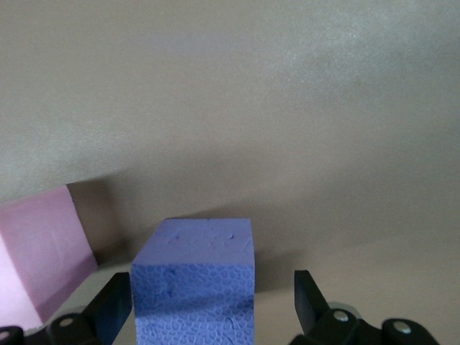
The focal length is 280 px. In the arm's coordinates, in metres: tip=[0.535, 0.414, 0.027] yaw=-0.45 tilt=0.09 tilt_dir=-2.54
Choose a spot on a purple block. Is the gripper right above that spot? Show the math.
Purple block: pixel (195, 283)
Spot straight below the gripper: (213, 274)
Gap right in the picture: about -0.005 m
Gap up in the picture: about 0.015 m (measured in the arm's xy plane; from this camera angle, the point appears below the landing spot)
Picture right, in the arm's axes = (cos(yaw), sin(yaw)) = (cos(-0.45), sin(-0.45)) = (0.900, -0.435)
Picture up, in the arm's axes = (-sin(yaw), cos(yaw)) = (0.435, 0.900)
Move = gap right * picture right + gap up * picture up = -0.005 * (0.900, -0.435) + 0.015 * (0.435, 0.900) = (0.002, 0.016) m
New position = tip + move = (0.535, 0.414) + (0.002, 0.016) = (0.537, 0.430) m
Length of the move = sqrt(0.002^2 + 0.016^2) = 0.016 m
Lined up (within 0.02 m)? 0.016 < 0.02, so yes
